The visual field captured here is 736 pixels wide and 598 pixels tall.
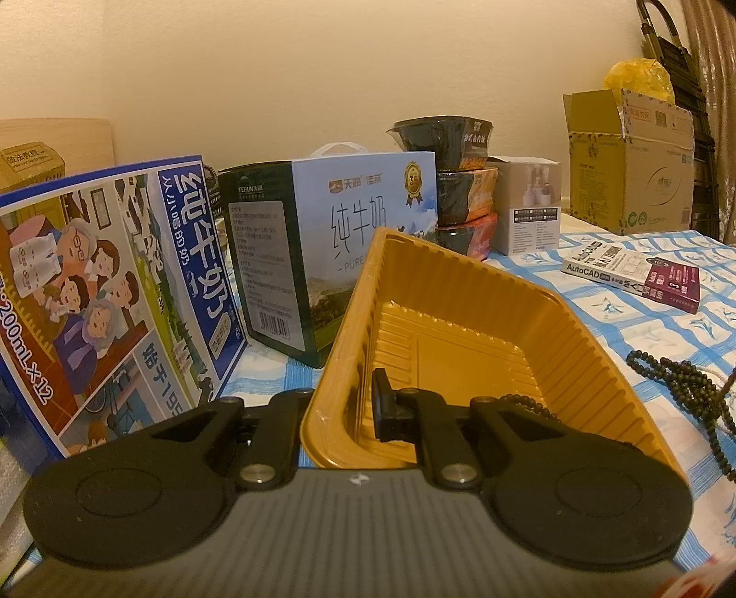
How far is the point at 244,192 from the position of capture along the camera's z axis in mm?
309

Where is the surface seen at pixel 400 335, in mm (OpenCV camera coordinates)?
(35, 36, 276)

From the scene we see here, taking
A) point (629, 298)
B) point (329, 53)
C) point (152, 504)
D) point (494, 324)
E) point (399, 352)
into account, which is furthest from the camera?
point (329, 53)

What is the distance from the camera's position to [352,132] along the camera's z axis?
1051mm

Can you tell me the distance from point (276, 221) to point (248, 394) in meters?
0.162

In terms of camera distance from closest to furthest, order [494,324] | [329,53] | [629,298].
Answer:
[494,324] < [629,298] < [329,53]

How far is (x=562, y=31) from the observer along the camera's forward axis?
880mm

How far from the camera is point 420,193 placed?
0.434m

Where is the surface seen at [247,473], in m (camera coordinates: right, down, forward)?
(-0.021, 0.036, 0.058)

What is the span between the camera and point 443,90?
1005 mm

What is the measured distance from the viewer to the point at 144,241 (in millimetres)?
210

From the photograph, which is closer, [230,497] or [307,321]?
[230,497]

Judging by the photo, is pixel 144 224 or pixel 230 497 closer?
pixel 230 497

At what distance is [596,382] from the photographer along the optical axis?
201mm

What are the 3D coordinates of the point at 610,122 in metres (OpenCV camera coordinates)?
(0.662, -0.439, 0.631)

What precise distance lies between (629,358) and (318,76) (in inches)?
44.17

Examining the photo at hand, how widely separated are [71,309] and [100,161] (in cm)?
117.9

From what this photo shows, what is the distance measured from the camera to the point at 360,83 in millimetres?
985

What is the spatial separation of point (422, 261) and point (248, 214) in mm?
172

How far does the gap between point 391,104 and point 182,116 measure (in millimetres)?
724

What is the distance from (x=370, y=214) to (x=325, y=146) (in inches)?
32.43

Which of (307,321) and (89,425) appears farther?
(307,321)

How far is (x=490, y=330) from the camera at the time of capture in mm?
330
